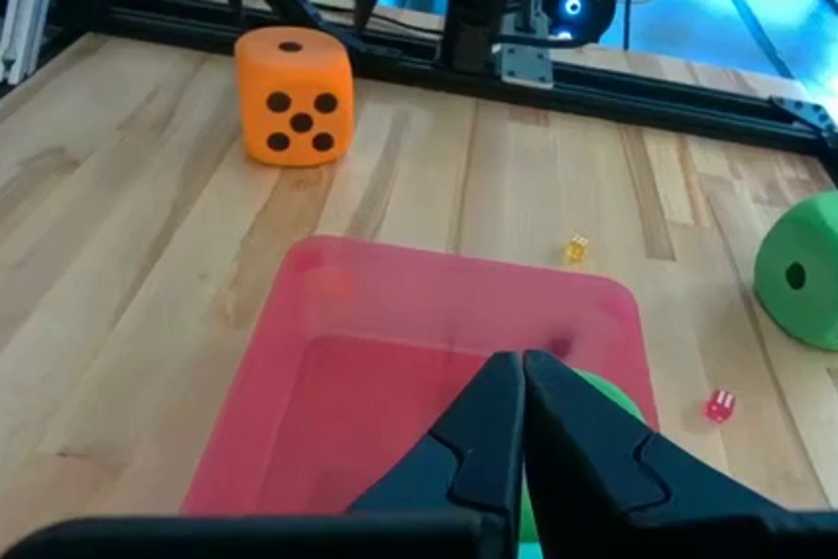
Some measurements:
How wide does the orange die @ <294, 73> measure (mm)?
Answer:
Looks like 80 millimetres.
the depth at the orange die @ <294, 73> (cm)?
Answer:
I'd estimate 44.9 centimetres.
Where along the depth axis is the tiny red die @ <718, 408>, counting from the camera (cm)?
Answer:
Estimated at 37.2 centimetres.
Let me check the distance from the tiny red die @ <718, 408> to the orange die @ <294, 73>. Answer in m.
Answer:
The distance is about 0.355 metres.
